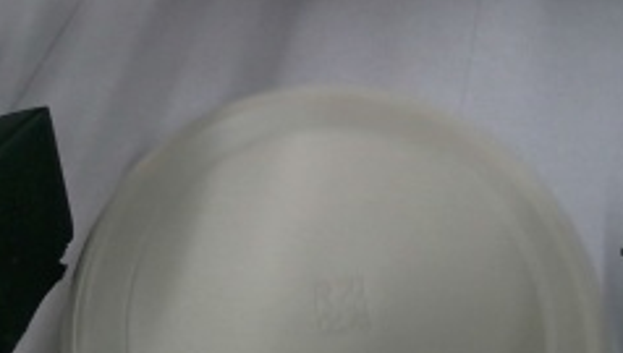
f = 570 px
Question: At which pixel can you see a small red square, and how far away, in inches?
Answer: I can't tell, because I don't see any small red square.

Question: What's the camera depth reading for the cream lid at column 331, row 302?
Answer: I'd say 4.2 inches.

